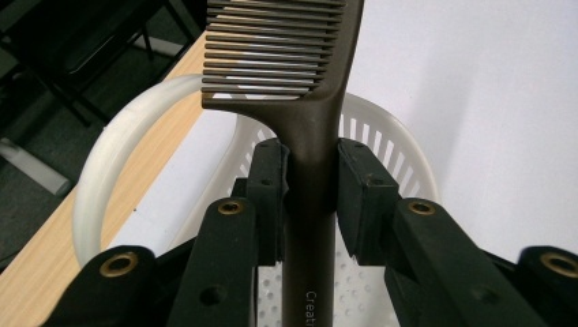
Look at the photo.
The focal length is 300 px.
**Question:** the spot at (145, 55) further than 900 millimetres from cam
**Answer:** yes

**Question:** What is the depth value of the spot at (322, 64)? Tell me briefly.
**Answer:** The depth is 100 millimetres.

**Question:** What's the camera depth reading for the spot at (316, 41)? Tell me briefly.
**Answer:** Depth: 99 millimetres.

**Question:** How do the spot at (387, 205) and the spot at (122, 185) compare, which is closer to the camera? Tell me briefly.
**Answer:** Looks like the spot at (387, 205).

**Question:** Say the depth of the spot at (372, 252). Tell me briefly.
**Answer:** Depth: 85 millimetres.

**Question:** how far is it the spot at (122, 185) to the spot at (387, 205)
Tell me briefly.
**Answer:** roughly 274 millimetres

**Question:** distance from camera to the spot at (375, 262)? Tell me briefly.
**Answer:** Roughly 86 millimetres from the viewpoint.

